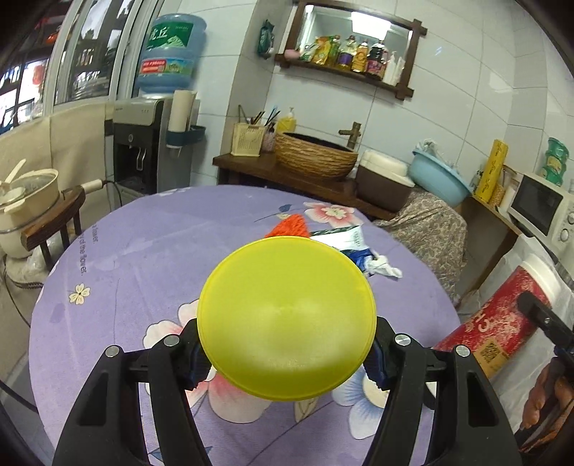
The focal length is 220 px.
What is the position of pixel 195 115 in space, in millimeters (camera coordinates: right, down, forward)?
(-427, -580, 835)

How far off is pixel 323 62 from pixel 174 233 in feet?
3.59

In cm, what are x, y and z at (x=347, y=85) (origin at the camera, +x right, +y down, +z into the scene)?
(32.4, -84.1, 94.9)

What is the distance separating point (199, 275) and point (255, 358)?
26.4cm

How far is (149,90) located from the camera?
2.062ft

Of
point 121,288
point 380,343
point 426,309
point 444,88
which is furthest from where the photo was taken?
point 444,88

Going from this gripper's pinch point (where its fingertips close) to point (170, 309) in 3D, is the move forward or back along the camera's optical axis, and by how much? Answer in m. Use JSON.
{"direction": "forward", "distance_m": 0.115}

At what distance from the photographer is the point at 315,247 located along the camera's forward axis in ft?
0.31

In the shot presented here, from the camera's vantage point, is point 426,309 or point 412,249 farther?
point 412,249

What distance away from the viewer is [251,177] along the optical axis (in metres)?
0.91

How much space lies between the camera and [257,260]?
91 millimetres

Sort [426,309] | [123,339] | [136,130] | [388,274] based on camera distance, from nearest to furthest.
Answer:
[123,339]
[426,309]
[388,274]
[136,130]

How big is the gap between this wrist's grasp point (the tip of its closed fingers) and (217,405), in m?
0.15

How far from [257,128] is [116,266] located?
86.5 centimetres

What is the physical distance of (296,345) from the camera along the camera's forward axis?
7.2 centimetres

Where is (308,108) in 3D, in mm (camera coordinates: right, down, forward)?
(113, -738, 1072)

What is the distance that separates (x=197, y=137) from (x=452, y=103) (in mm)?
1347

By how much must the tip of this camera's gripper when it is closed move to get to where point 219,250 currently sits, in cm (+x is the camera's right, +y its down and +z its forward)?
(-11.5, -1.9, 22.7)

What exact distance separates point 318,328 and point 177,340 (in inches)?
2.18

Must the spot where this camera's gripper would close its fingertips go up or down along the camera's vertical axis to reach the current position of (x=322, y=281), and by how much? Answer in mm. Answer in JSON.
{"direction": "up", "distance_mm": 19}

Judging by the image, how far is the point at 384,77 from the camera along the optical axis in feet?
2.63

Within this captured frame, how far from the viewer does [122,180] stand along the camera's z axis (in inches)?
31.44

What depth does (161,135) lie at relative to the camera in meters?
0.69

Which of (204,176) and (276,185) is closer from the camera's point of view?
(276,185)

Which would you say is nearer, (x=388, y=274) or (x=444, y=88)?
(x=388, y=274)

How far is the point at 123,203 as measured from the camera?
33.41 inches

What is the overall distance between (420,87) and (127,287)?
143.4 cm
